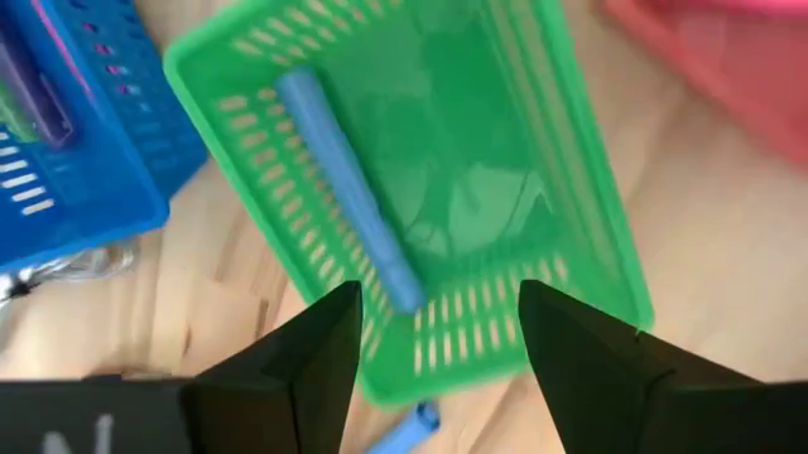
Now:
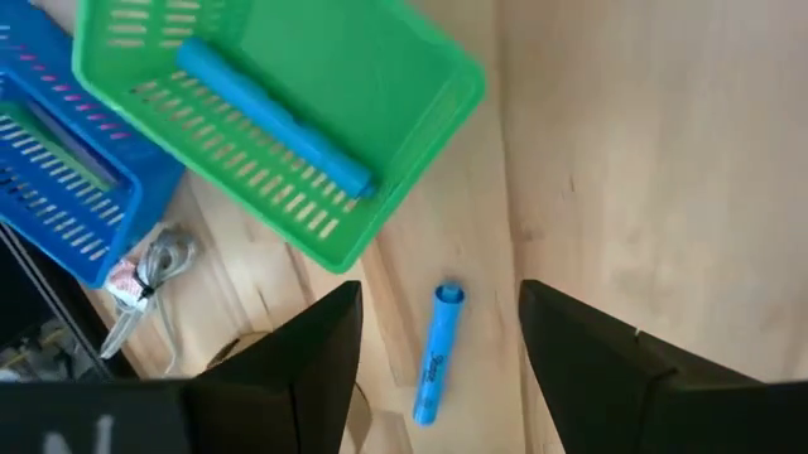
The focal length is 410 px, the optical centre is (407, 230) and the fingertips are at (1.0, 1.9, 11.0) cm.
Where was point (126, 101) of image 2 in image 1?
[208, 110]
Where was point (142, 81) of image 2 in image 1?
[232, 93]
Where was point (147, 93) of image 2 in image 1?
[233, 113]
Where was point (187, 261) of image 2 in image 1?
[109, 273]
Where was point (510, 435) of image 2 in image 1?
out of view
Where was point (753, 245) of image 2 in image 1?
out of view
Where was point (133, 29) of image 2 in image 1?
[265, 39]
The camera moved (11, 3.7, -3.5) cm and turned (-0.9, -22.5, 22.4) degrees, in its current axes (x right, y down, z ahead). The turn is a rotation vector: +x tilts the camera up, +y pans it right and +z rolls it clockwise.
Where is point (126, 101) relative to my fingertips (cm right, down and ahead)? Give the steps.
In image 1: (208, 110)
Lens distortion: small
With the camera's turn undone = (208, 110) rotated by (0.9, 22.5, -22.4) degrees = (351, 164)
Shift in x = 351 - 126 = 225 px
Pixels from centre = 351 - 407 = -56 px
Depth = (focal length * move right - pixels from centre * move ahead) / shift = (410 * 11 - (-56) * (-3.5)) / 225 = (4510 - 196) / 225 = 4314 / 225 = 19.2 cm
Right of the camera: about -13.3 cm
Down from the camera: about -6.1 cm
From the fingertips = (right, down, depth) - fingertips = (-13.3, -6.1, 19.2) - (1.0, 1.9, 11.0) = (-14.3, -8.0, 8.2) cm
Would the fingertips close on that exact spot? no
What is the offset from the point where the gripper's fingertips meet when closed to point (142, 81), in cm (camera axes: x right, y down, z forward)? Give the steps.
In image 1: (232, 93)
Lens distortion: small
With the camera's turn undone = (232, 93) rotated by (0.9, 22.5, -22.4) degrees = (363, 140)
Shift in x = 363 - 142 = 221 px
Pixels from centre = 363 - 407 = -44 px
Depth = (focal length * move right - pixels from centre * move ahead) / shift = (410 * 11 - (-44) * (-3.5)) / 221 = (4510 - 154) / 221 = 4356 / 221 = 19.7 cm
Right of the camera: about -12.9 cm
Down from the camera: about -7.3 cm
From the fingertips = (right, down, depth) - fingertips = (-12.9, -7.3, 19.7) - (1.0, 1.9, 11.0) = (-13.9, -9.2, 8.7) cm
Would the fingertips close on that exact spot? no
